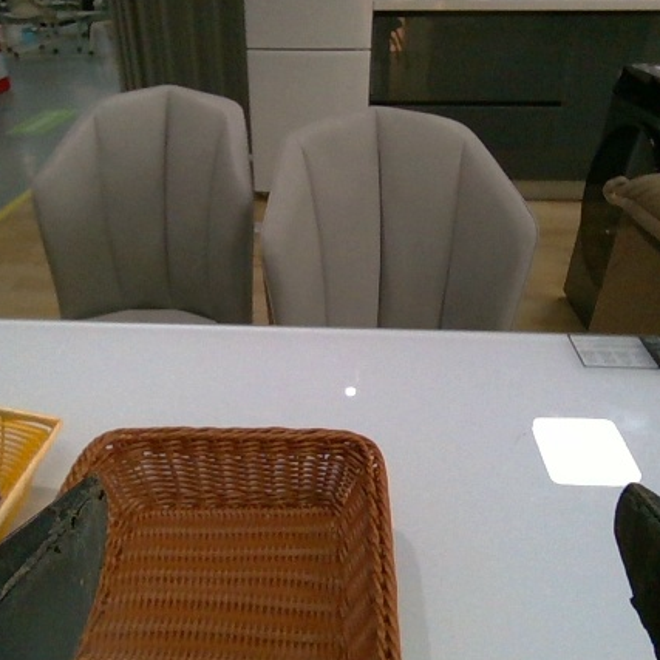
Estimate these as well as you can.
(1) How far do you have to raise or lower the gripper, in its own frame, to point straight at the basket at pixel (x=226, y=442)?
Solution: Down by 0.251 meters.
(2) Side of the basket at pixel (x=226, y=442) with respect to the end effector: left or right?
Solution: Left.
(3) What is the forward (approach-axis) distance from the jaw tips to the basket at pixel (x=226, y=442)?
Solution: ~0.341 meters.
